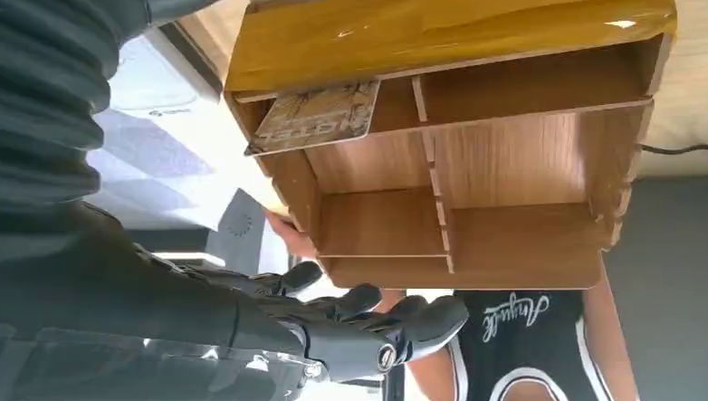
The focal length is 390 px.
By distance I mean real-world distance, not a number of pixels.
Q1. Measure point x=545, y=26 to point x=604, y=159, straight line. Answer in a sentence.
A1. The distance is about 11.0 cm.

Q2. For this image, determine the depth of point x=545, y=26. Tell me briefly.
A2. About 15.6 cm from the camera.

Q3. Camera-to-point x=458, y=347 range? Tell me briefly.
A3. Somewhere near 89.5 cm.

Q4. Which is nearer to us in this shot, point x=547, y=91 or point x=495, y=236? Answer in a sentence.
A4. Point x=547, y=91 is nearer the lens.

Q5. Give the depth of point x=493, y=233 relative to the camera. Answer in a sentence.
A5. Its depth is about 27.4 cm.

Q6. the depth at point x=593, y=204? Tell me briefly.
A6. 25.7 cm from the camera.

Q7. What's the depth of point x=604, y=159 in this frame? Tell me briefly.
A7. Depth: 22.7 cm.

